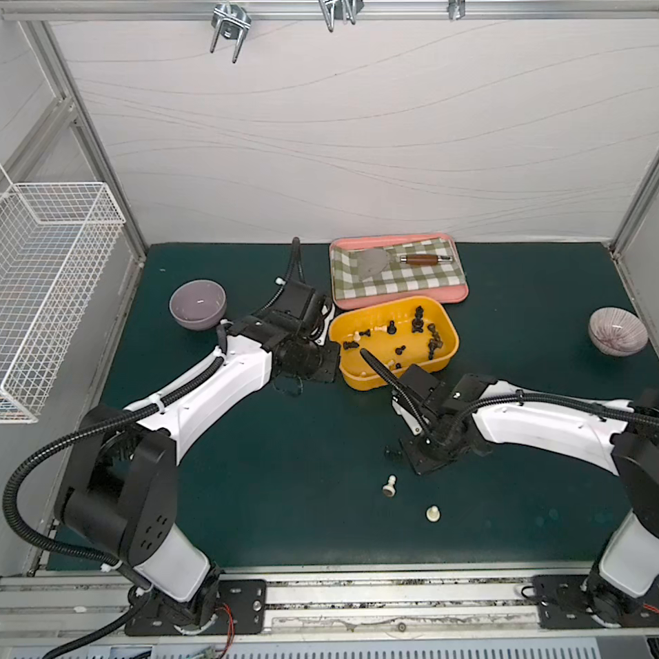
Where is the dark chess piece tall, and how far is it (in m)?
(435, 341), 1.051 m
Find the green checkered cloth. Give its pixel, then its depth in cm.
(393, 278), 117.0 cm
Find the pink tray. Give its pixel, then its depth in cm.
(364, 271), 117.6 cm
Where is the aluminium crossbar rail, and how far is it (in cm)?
(11, 5), 78.1 cm
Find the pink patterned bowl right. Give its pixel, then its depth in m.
(613, 331), 1.060 m
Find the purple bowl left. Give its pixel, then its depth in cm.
(199, 304), 107.8 cm
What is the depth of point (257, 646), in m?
0.73
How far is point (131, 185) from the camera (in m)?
1.12
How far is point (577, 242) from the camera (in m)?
1.26
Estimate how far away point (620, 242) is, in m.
1.25
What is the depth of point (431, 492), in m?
0.86
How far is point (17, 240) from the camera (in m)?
0.78
